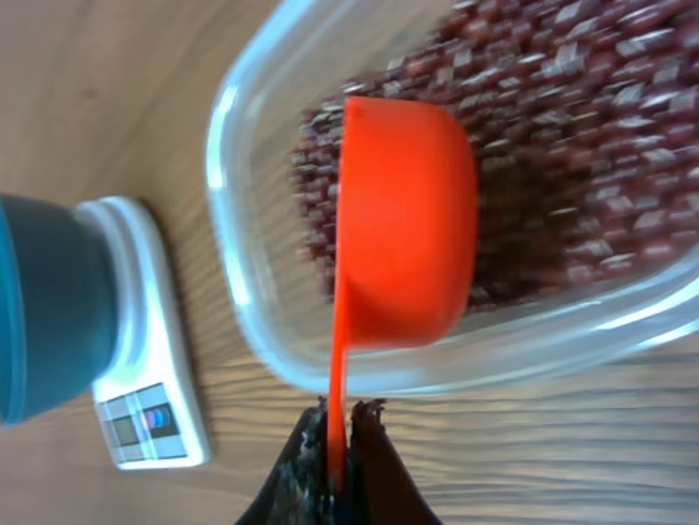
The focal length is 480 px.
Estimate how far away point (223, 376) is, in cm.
31.8
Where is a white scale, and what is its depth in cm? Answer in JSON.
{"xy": [142, 389], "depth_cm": 35.7}
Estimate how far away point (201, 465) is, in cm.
34.7
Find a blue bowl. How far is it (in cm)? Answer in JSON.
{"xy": [41, 284], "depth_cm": 28.5}
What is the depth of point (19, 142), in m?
0.663
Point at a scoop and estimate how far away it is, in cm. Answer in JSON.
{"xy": [405, 217], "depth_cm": 9.1}
